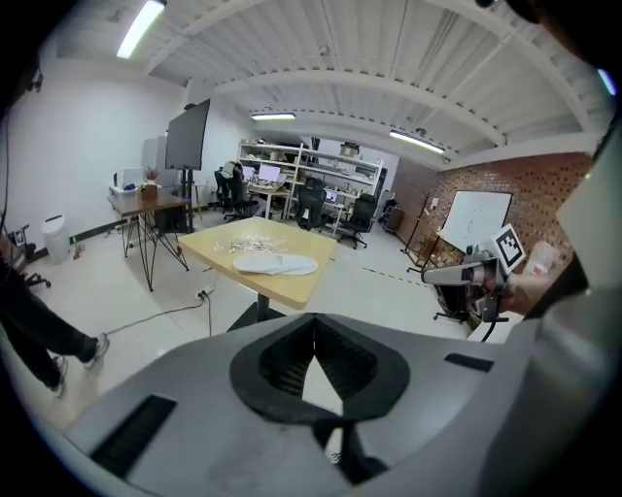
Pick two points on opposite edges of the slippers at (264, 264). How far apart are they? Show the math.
Actual size ≈ 30.4 cm
Edges: (233, 264), (317, 264)
Size in the image = 317 − 233 = 84 px
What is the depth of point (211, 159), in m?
2.789
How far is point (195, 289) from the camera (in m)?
1.118
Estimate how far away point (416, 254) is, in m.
3.246
